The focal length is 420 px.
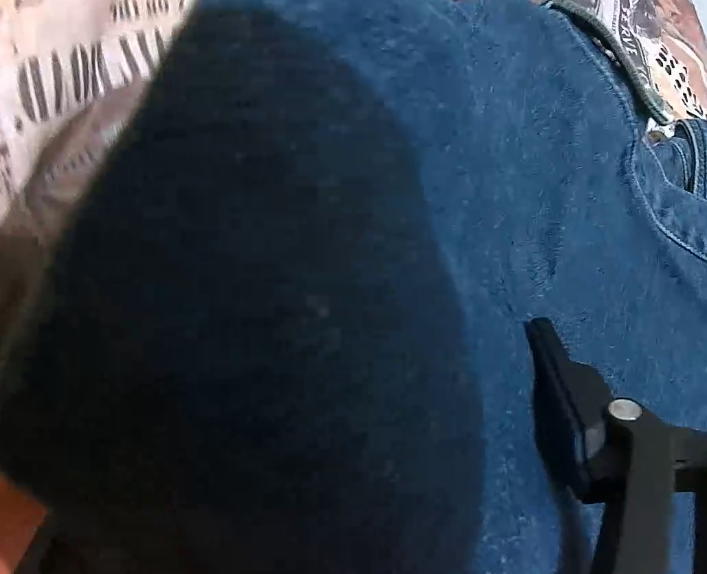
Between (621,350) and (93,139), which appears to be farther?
(621,350)

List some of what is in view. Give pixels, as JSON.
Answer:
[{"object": "jacket", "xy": [497, 191]}]

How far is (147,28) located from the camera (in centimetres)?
9.3

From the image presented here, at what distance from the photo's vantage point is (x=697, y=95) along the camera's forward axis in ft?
1.007

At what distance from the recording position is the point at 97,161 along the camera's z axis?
87mm

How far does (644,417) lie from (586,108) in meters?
0.102

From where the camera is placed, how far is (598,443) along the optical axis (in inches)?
2.74

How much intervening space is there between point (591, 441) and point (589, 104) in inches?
4.32

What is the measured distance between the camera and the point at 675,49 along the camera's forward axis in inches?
11.77

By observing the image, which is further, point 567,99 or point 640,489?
point 567,99

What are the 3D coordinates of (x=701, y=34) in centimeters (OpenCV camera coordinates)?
(44.7, -32.0, 33.5)

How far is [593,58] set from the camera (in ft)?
0.374

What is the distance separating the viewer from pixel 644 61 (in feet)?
0.942

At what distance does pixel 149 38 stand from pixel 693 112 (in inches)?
18.45

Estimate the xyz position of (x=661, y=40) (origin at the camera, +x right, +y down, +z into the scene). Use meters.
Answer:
(0.316, -0.252, 0.298)

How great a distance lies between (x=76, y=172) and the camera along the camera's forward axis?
0.273ft

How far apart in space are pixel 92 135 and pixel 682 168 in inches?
9.78

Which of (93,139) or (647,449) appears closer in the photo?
(647,449)
